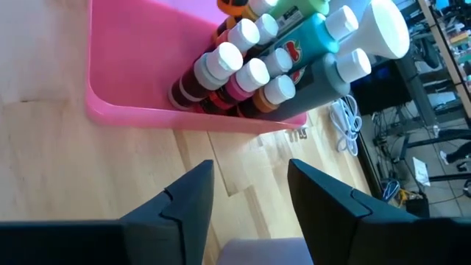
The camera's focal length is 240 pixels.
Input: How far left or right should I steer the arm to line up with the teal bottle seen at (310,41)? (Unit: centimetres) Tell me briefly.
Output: 7.1 centimeters to the right to line up with the teal bottle seen at (310,41).
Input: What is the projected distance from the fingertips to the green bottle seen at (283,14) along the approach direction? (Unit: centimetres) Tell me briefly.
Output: About 22.0 centimeters along the axis.
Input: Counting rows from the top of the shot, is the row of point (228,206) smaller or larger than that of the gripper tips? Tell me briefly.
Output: The row number is larger for point (228,206).
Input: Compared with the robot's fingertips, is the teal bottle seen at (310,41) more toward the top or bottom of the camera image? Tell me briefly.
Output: The teal bottle seen at (310,41) is closer to the top edge than the robot's fingertips.
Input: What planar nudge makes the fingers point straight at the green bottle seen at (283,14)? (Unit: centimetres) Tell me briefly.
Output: The offset is 4.8 centimeters to the right and 8.6 centimeters up.
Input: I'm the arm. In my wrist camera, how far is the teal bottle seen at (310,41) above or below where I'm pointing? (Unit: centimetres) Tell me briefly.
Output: A correction of 5.6 centimeters up.
